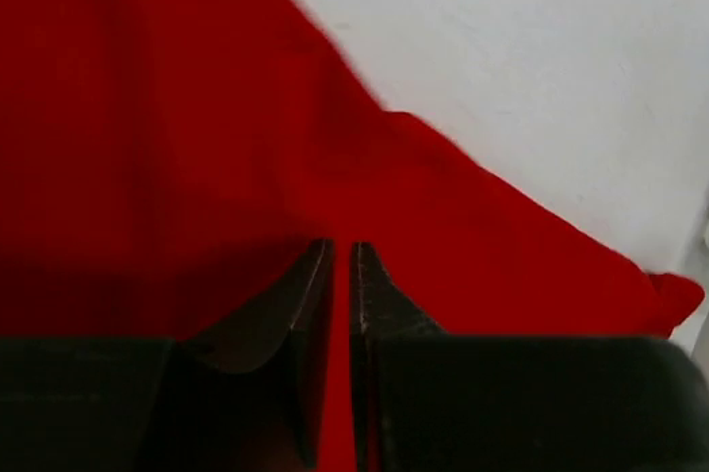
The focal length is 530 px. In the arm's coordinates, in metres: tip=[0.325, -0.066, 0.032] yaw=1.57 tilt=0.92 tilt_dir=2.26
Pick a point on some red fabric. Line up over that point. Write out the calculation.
Red fabric: pixel (152, 127)
Going straight down, the gripper lands at: (302, 234)
Gap right in the image: about -0.041 m
Gap up in the image: about 0.040 m
Image right, in the arm's axes = (cos(yaw), sin(yaw)) = (cos(1.57), sin(1.57)) = (0.001, 1.000)
Image up, in the arm's axes = (-sin(yaw), cos(yaw)) = (-1.000, 0.001)
Move = gap right * image right + gap up * image up = -0.041 * (0.001, 1.000) + 0.040 * (-1.000, 0.001) = (-0.040, -0.041) m
New position = tip + move = (0.325, -0.066) + (-0.040, -0.041) = (0.285, -0.107) m
Length of the move = sqrt((-0.040)^2 + (-0.041)^2) = 0.057 m
Lined up before moving (within 0.02 m)? 0.057 >= 0.02, so no
